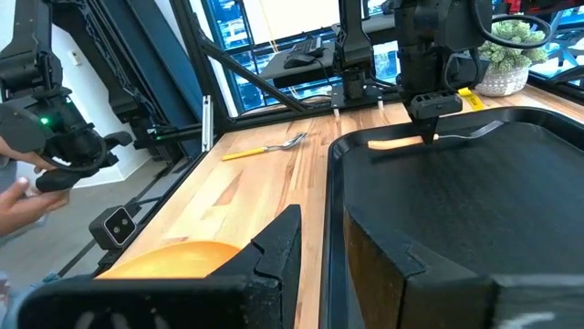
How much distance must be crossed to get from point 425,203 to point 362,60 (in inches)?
15.99

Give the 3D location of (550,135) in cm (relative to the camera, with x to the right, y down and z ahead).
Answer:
(37.9, -4.4, 44.0)

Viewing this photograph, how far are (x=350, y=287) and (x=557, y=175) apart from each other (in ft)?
0.970

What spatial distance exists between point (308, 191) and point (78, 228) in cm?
266.4

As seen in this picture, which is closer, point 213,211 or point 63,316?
point 63,316

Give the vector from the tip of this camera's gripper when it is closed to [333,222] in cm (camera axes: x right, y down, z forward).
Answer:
(3.4, 5.2, 25.6)

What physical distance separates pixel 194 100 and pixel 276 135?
2645 millimetres

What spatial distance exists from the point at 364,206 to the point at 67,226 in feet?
9.529

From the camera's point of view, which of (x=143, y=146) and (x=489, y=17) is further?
(x=143, y=146)

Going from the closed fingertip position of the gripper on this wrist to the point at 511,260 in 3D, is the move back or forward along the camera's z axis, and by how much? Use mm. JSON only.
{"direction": "forward", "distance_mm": 162}

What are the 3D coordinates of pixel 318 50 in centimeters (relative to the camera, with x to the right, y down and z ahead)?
(8.9, -47.5, 122.9)

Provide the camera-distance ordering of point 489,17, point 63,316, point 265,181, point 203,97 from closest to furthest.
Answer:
point 63,316
point 489,17
point 265,181
point 203,97

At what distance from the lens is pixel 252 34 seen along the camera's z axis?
3331mm

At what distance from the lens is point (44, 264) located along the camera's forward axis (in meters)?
2.023

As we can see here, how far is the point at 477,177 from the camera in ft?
1.283

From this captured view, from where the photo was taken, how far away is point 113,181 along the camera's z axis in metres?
3.103

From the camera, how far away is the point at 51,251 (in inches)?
84.55

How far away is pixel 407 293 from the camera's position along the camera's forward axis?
6.0 centimetres

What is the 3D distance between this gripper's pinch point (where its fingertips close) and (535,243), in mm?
282

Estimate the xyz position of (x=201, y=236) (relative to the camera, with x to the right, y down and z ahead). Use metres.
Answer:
(-0.136, 0.100, 0.419)

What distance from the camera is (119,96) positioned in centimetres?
77.5

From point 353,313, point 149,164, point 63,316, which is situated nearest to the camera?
point 63,316

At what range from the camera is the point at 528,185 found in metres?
0.354

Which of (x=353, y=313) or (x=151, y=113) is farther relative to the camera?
(x=151, y=113)

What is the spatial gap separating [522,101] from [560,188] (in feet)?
0.993

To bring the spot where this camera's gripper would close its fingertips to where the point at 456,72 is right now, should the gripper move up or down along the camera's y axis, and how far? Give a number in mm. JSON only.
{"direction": "up", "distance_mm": 144}

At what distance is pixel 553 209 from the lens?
0.313 m
